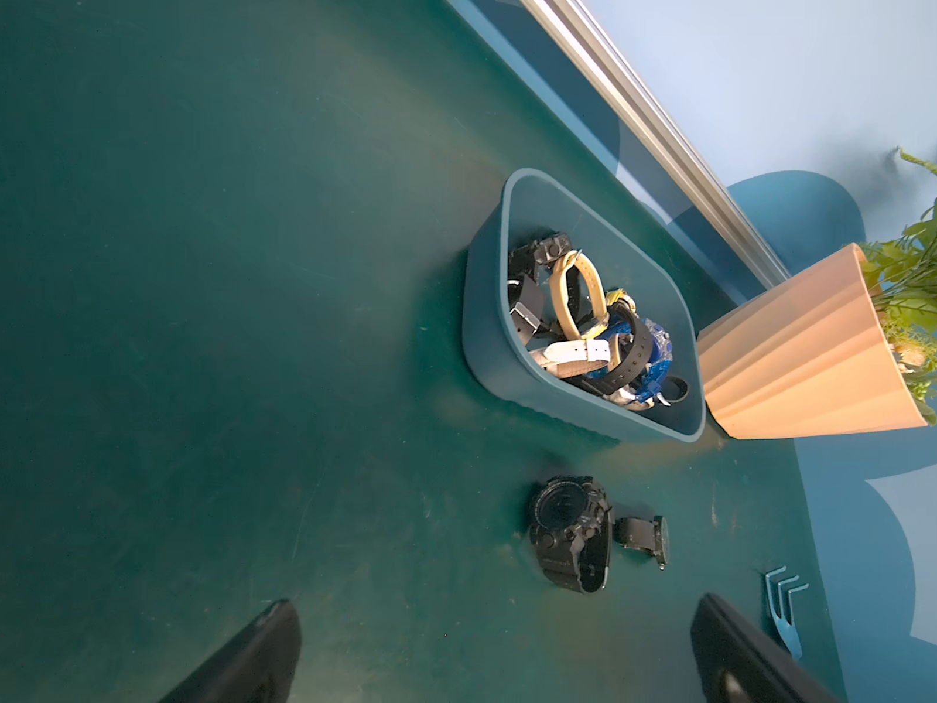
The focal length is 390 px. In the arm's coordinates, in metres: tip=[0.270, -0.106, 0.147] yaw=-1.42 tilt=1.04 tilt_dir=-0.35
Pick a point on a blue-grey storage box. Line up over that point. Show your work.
Blue-grey storage box: at (488, 340)
Going straight down, the gripper lands at: (325, 565)
Offset right in the picture ~ 0.069 m
Offset up in the picture ~ 0.120 m
Picture right, in the arm's axes = (cos(yaw), sin(yaw)) = (cos(-1.42), sin(-1.42)) = (0.150, -0.989)
Picture up, in the arm's axes = (-sin(yaw), cos(yaw)) = (0.989, 0.150)
Move = offset right * picture right + offset up * picture up = 0.069 * (0.150, -0.989) + 0.120 * (0.989, 0.150) = (0.129, -0.050) m
Target = tip + move = (0.270, -0.106) + (0.129, -0.050) = (0.399, -0.156) m
Distance to move = sqrt(0.129**2 + (-0.050)**2) = 0.138 m
Lined up already (within 0.02 m)? 0.138 >= 0.02, so no
